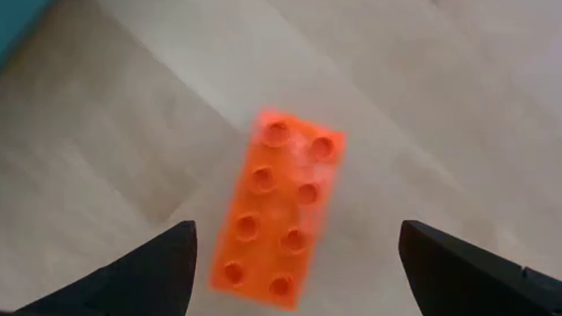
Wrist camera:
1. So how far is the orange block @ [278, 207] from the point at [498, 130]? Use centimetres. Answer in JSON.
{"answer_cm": 10.0}
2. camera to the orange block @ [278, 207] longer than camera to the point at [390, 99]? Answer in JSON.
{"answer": false}
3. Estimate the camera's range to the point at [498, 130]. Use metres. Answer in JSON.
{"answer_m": 0.157}
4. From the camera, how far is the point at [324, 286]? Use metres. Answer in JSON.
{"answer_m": 0.145}
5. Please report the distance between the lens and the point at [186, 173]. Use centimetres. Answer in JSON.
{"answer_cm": 14.4}
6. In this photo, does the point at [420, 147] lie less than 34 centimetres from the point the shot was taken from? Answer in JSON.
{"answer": true}
